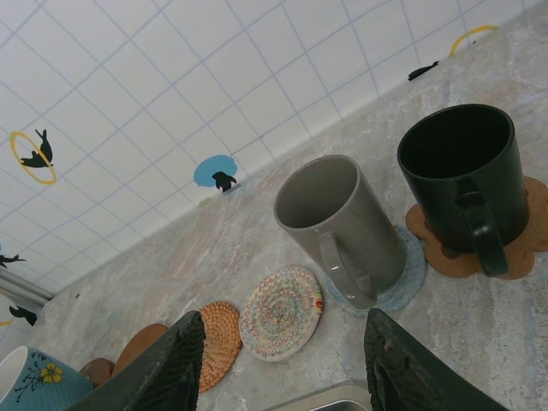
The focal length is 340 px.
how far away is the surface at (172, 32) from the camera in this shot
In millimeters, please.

Approximately 475 mm.

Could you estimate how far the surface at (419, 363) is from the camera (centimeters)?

About 6.4 cm from the camera.

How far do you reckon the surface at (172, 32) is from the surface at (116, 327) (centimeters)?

About 46.3 cm, straight-line.

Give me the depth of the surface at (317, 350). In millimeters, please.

317 mm, roughly.

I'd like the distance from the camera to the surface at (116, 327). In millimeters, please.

Approximately 540 mm.

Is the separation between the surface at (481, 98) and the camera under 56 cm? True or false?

true

